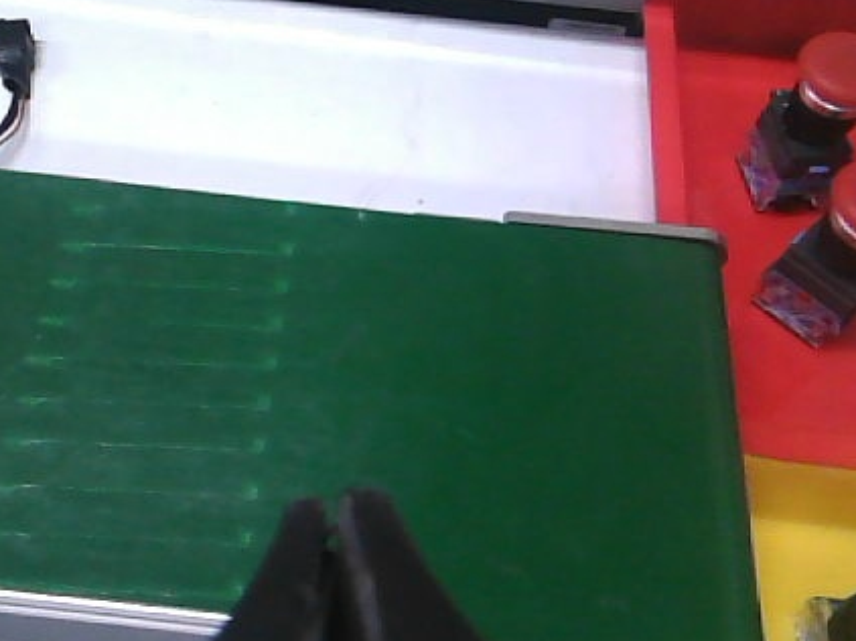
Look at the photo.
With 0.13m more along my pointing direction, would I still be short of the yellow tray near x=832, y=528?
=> Yes
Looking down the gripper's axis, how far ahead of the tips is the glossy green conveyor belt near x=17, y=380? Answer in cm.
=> Looks like 19.1cm.
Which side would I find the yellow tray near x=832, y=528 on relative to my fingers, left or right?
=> The yellow tray near x=832, y=528? right.
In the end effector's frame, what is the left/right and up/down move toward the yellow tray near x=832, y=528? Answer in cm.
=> It's 17.8cm right and 13.6cm down in the gripper's frame.
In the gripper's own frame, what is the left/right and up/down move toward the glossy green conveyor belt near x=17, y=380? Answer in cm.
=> Shift 10.4cm left and 6.4cm down.
